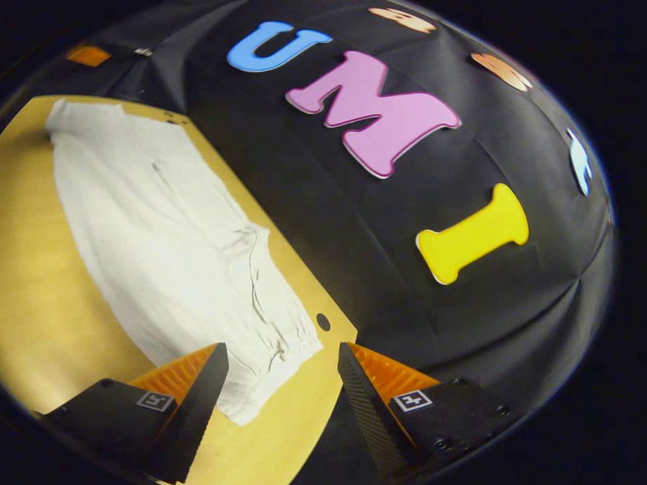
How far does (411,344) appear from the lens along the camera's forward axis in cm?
63.1

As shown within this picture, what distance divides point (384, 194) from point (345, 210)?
112 mm

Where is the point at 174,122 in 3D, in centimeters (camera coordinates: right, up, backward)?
(-47.2, 47.4, -52.1)

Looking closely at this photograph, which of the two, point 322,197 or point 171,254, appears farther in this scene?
point 322,197

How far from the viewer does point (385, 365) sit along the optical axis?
0.10 metres

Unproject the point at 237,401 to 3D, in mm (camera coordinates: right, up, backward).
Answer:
(-96, -226, -196)

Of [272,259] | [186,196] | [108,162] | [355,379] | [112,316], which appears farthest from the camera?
[272,259]

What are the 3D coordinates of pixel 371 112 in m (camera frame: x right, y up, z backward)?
(0.131, 0.349, -0.445)

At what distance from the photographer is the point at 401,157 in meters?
0.47

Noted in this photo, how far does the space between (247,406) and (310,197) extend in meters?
0.53

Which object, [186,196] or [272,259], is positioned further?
[272,259]

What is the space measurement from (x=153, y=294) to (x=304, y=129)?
537 mm

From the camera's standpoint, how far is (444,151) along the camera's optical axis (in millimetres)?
436

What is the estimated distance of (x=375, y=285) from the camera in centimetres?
60.9

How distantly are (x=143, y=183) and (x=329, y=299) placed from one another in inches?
23.14

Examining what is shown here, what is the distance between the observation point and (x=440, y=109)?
39.0cm

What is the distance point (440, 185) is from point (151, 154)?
67.6 centimetres

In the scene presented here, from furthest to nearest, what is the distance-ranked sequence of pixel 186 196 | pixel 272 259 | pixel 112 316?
pixel 272 259 → pixel 186 196 → pixel 112 316

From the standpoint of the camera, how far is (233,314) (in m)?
0.30

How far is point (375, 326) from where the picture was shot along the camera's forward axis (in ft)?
2.15

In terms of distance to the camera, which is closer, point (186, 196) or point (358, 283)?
point (186, 196)

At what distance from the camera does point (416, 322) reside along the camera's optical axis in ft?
1.98

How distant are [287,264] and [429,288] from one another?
1.306ft
